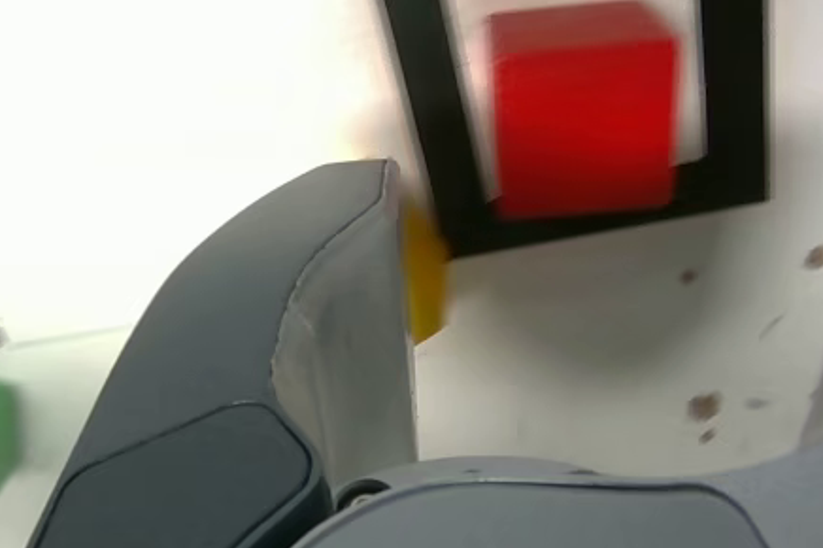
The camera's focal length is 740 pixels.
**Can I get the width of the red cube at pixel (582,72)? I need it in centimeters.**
3.9 centimeters.

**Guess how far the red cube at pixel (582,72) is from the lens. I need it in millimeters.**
159 millimeters.

